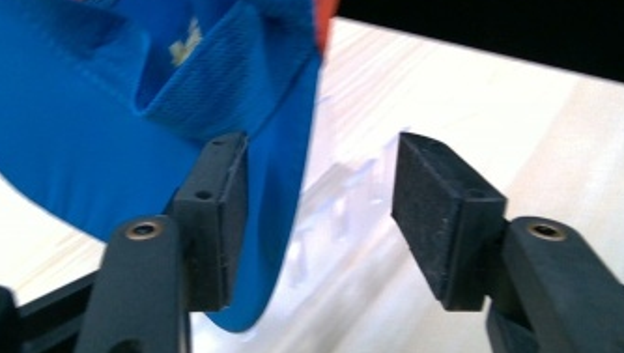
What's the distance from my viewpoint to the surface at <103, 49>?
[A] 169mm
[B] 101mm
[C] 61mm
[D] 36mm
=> [A]
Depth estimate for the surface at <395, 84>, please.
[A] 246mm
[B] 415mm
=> [B]
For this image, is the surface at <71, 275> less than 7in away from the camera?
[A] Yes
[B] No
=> [B]
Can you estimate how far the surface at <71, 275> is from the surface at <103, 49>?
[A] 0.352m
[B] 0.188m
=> [B]
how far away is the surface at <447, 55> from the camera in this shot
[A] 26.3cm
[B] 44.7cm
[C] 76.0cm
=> [B]
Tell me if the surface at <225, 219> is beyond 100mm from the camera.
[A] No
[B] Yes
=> [A]
